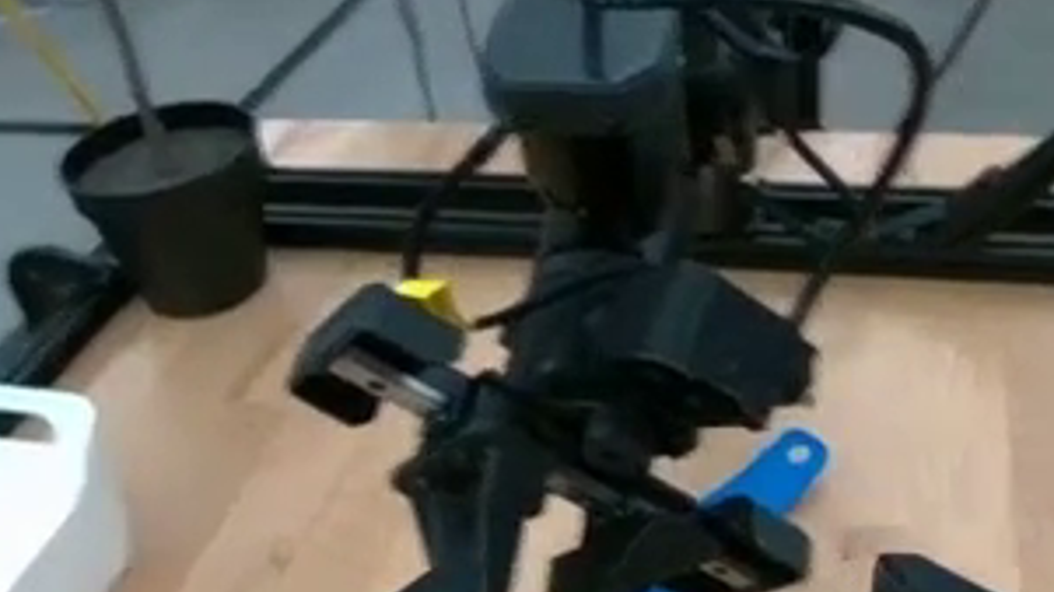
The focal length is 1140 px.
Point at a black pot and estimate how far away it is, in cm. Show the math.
Pixel: (169, 208)
Edges: (99, 232), (265, 190)
Size in the image = √((265 − 99)² + (232 − 190)²) = 171 px
Real size ≈ 9.9 cm
Depth = focal length × real size / size in the image = 1140 × 9.9 / 171 = 66.0 cm
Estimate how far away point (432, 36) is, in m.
3.16
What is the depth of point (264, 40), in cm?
332.1
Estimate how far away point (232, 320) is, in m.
0.70
